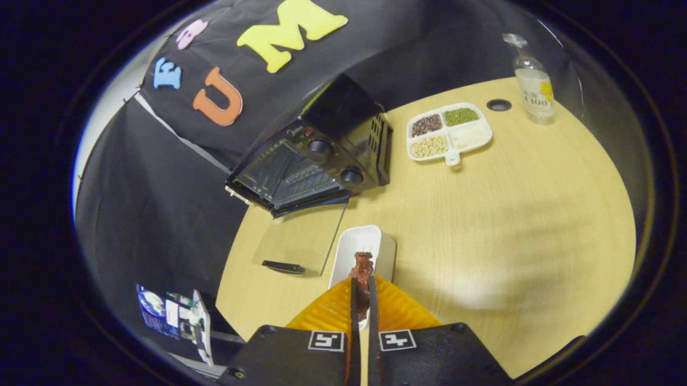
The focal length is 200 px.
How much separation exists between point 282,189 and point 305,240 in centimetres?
21.0

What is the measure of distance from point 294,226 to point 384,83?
555 millimetres

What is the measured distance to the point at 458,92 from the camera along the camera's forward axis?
15.21 inches

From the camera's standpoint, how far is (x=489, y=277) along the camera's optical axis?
0.503ft

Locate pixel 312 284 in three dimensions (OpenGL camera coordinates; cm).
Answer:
(-6.2, -19.0, -31.6)

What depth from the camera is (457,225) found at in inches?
8.68

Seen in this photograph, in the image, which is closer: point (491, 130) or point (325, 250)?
point (491, 130)

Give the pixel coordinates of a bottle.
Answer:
(535, 89)

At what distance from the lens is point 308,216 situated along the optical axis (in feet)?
1.497

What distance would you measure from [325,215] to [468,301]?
0.330 m

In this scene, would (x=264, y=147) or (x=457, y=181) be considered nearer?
(x=457, y=181)

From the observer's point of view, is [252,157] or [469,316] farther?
[252,157]

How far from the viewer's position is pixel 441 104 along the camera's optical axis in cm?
39.6

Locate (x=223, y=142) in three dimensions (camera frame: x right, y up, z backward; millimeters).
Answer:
(-663, 320, -882)

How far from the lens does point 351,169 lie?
11.79 inches

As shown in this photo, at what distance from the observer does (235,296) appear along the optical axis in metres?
0.480

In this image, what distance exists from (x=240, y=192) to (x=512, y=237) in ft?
1.815

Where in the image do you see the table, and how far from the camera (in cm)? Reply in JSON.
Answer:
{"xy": [516, 234], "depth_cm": 15.7}

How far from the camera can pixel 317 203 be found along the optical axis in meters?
0.418
